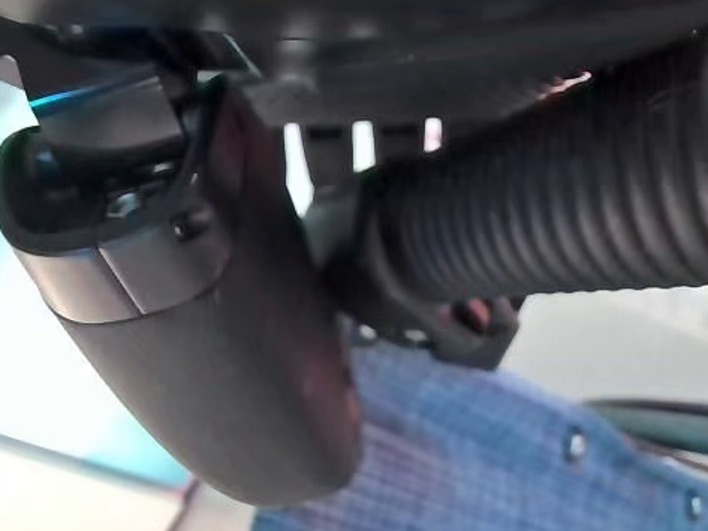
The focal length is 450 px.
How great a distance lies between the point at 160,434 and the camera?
2.83 inches

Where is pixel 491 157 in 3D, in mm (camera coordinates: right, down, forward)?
(19, -15, 63)

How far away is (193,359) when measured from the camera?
0.062m

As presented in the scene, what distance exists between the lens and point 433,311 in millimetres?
78

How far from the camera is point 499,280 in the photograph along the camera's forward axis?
0.223ft

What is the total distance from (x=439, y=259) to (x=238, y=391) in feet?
0.117

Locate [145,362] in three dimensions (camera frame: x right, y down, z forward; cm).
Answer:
(-2.9, 1.3, 6.2)

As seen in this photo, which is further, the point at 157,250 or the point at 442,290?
the point at 442,290

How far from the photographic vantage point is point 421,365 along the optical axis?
163 millimetres

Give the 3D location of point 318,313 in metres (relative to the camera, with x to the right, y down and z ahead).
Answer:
(-0.006, 0.008, 0.073)

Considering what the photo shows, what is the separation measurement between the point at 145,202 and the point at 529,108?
0.052m

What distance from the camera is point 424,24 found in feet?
0.168

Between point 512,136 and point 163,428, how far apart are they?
6.7 cm

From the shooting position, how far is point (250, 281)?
60 millimetres

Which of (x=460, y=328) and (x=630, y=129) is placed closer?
(x=630, y=129)

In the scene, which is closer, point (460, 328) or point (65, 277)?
point (65, 277)

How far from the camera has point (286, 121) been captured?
0.069m

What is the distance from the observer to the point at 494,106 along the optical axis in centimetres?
6.6

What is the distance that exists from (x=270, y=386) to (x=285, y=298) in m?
0.014
